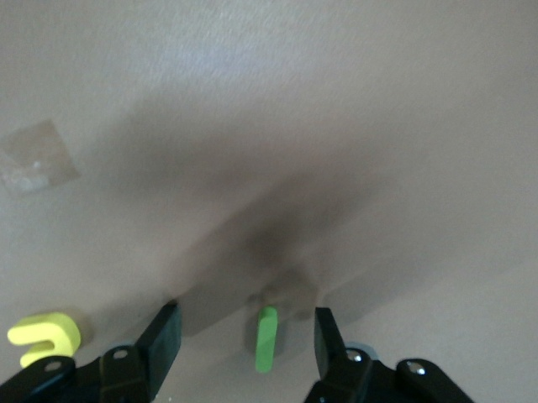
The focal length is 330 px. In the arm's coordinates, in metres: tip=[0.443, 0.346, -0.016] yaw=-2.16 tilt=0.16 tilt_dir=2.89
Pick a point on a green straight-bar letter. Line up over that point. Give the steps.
Green straight-bar letter: at (266, 338)
Where the gripper would land: (249, 321)
Offset right in the image ≈ 0.008 m
Offset up in the image ≈ -0.001 m
Image right, in the arm's axes = (cos(yaw), sin(yaw)) = (cos(-2.16), sin(-2.16)) = (-0.556, -0.831)
Image up, in the arm's axes = (-sin(yaw), cos(yaw)) = (0.831, -0.556)
Move = offset right × image right + offset up × image up = 0.008 × (-0.556, -0.831) + (-0.001) × (0.831, -0.556) = (-0.005, -0.006) m
Goal = tip + move = (0.443, 0.346) + (-0.005, -0.006) = (0.438, 0.340) m
Length of the move = √((-0.005)² + (-0.006)²) = 0.008 m
Lined up already (within 0.02 m)? 0.008 < 0.02, so yes
